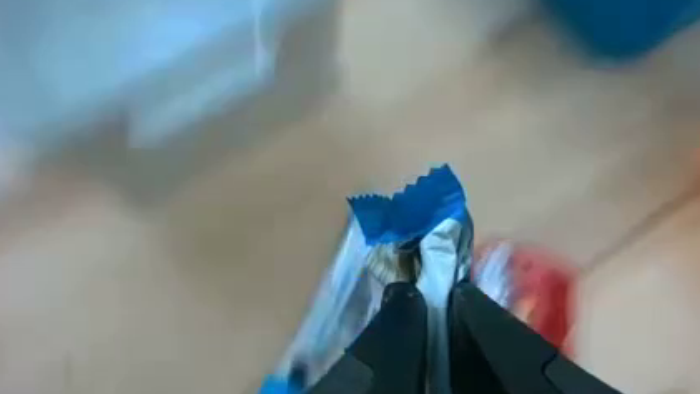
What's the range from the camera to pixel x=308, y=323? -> Looks like 21.9 cm.
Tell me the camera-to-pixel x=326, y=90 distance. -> Looks like 25.3 cm.
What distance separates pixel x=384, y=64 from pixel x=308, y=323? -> approx 12.8 cm
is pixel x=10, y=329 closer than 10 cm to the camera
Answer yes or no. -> No.
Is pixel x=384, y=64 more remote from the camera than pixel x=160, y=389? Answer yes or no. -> Yes.
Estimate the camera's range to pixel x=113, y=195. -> Close to 24.7 cm.
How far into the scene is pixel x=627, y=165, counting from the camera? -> The depth is 24.1 cm.
